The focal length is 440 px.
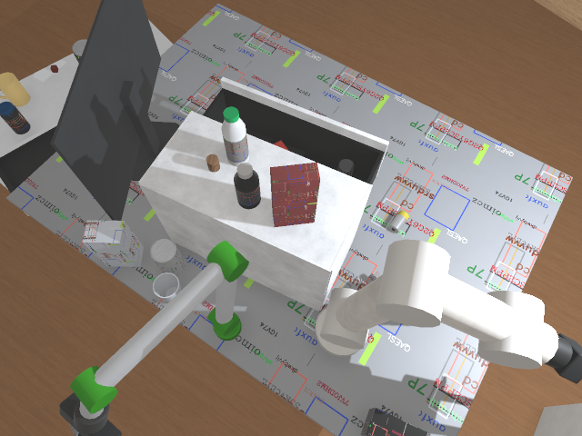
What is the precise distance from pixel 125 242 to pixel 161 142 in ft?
1.357

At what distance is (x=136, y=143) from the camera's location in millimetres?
1268

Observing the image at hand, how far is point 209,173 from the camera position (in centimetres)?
98.1

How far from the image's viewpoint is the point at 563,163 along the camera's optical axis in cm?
225.9

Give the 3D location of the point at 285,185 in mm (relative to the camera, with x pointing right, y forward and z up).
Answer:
(-10, 776, 57)

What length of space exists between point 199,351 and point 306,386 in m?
0.857

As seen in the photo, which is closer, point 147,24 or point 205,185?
point 205,185

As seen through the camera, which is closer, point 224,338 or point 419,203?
point 224,338

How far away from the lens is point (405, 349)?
3.722ft

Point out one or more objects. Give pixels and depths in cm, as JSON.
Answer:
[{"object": "monitor", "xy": [113, 106], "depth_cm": 109.6}, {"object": "battery", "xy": [398, 222], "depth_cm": 125.6}, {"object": "bottle", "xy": [235, 137], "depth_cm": 89.4}]

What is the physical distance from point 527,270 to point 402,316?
705 mm

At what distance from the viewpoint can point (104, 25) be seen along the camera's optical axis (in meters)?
1.023

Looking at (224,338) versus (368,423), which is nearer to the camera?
(368,423)

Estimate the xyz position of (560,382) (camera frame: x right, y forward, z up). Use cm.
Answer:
(109.2, 179.4, -66.8)

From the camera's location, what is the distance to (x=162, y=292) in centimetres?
116.2

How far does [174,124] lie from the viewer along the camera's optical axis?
4.671ft

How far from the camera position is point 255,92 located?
1095 mm

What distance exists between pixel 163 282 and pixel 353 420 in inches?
22.96
